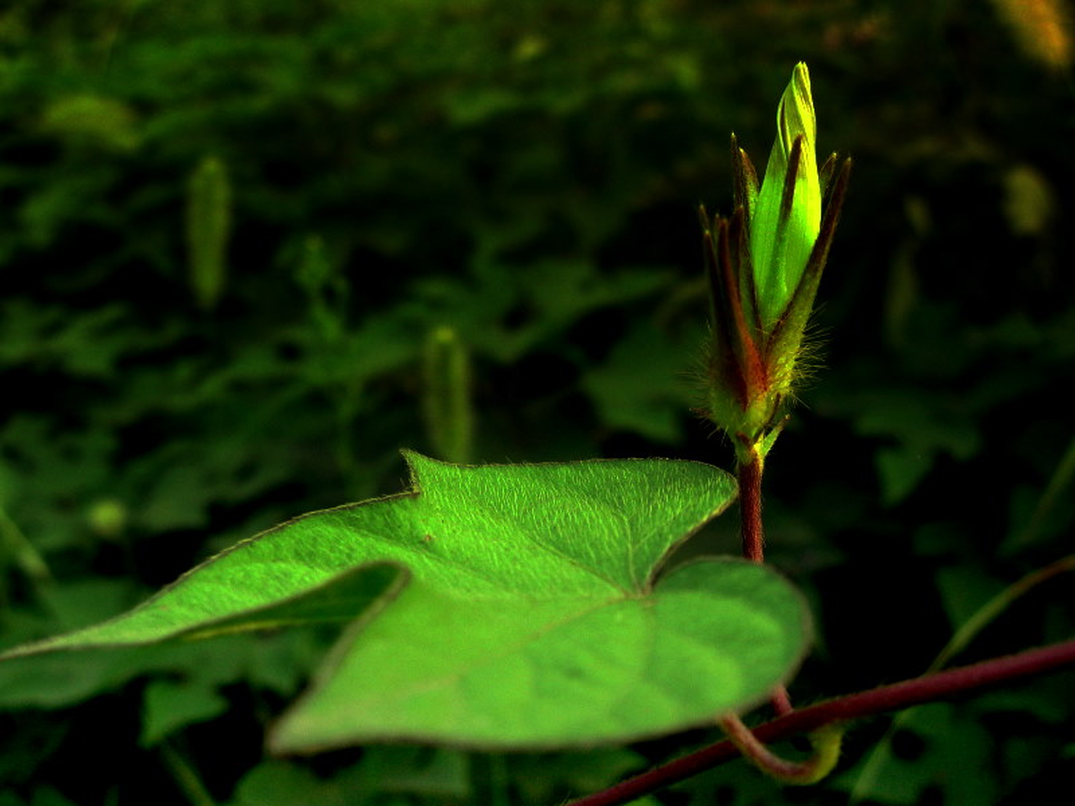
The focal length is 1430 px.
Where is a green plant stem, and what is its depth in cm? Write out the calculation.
Pixel: (751, 505)
Edge pixels: (747, 452), (754, 562)
Span in the image = √((754 - 747)² + (562 - 452)²) = 110 px
True span ≈ 1.1 cm
Depth = focal length × true span / span in the image = 1430 × 1.1 / 110 = 14.3 cm
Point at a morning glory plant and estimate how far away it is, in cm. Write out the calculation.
Pixel: (767, 274)
Edge pixels: (741, 462), (805, 65)
Span in the image = √((805 - 741)² + (462 - 65)²) = 402 px
True span ≈ 4.0 cm
Depth = focal length × true span / span in the image = 1430 × 4.0 / 402 = 14.2 cm
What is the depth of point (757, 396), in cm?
14.2
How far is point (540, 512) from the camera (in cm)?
14.1
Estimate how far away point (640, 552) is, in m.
0.14
